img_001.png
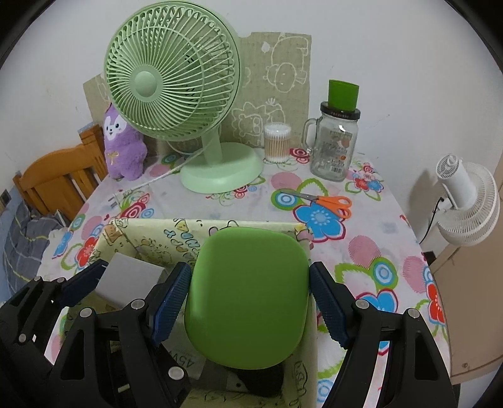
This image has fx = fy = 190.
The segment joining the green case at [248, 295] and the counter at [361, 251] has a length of 0.206 m.
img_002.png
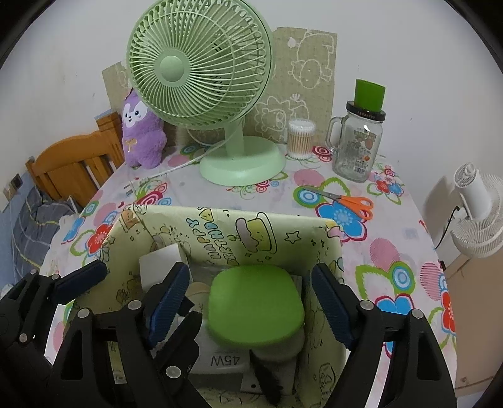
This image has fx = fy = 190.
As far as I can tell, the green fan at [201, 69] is 0.162 m from the camera.
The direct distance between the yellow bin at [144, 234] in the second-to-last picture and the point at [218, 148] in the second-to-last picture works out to 0.236 m.
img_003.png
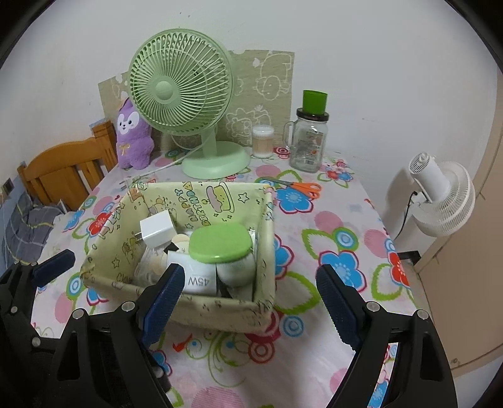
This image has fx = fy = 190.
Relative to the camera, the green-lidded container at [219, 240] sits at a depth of 0.222 m.
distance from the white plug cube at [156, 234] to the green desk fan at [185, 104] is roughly 0.211 m
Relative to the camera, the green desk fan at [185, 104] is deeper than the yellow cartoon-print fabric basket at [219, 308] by 0.139 m.
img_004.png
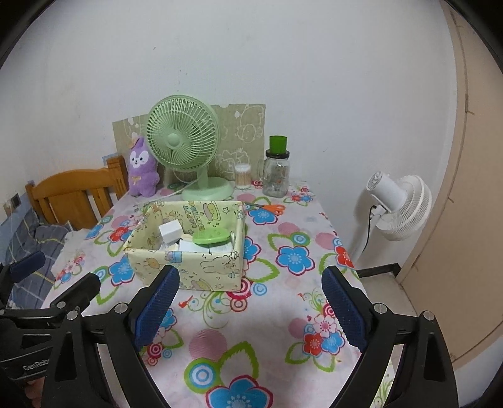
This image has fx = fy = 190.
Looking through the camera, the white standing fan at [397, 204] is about 0.573 m away.
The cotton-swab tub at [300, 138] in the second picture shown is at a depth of 0.351 m.
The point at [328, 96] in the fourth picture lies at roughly 0.555 m from the camera.
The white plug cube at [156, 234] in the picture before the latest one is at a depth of 0.227 m.
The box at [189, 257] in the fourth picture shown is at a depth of 0.263 m.
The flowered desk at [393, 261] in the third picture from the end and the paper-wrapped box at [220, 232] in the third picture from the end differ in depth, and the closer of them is the paper-wrapped box.
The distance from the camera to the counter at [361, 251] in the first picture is 0.237 m.
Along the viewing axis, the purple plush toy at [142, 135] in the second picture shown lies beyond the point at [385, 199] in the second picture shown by 0.067 m.
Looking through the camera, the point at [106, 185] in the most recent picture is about 0.665 m away.
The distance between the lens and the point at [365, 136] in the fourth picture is 0.632 m.
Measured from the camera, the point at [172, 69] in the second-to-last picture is 0.222 m away.
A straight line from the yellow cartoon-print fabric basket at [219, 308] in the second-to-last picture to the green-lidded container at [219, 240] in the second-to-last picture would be 0.102 m long.
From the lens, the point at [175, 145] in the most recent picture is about 0.432 m away.
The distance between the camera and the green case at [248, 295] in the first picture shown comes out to 0.104 m.
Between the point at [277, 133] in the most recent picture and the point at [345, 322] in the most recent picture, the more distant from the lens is the point at [277, 133] in the most recent picture.
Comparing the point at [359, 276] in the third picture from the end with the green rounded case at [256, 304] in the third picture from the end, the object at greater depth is the point at [359, 276] in the third picture from the end.
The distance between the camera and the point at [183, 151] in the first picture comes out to 0.467 m.
